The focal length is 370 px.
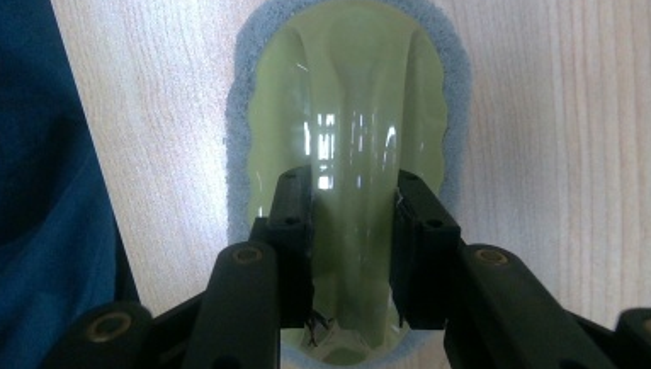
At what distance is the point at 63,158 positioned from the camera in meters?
0.19

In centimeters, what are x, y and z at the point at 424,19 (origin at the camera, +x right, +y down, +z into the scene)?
(3.5, -5.9, 13.3)

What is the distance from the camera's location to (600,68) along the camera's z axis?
13.9cm

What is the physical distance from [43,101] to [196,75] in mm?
104

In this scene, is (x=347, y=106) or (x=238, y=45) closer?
(x=347, y=106)

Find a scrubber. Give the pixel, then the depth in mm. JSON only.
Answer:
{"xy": [350, 97], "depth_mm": 86}

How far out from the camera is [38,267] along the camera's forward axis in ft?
0.61

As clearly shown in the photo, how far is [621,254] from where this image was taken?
15.6 cm

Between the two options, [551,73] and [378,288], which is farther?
[551,73]

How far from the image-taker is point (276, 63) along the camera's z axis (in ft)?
0.31

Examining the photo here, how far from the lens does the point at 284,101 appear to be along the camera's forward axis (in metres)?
0.09

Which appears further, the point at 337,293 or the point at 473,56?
the point at 473,56

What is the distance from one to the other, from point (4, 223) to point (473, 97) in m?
0.22

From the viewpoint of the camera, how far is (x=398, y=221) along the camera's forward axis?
0.09 metres

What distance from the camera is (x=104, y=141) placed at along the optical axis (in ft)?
0.46

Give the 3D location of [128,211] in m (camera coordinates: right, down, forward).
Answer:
(-0.081, 0.011, 0.148)

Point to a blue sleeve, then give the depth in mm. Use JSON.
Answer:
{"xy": [19, 233], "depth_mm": 180}

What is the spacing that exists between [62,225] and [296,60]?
6.80 inches
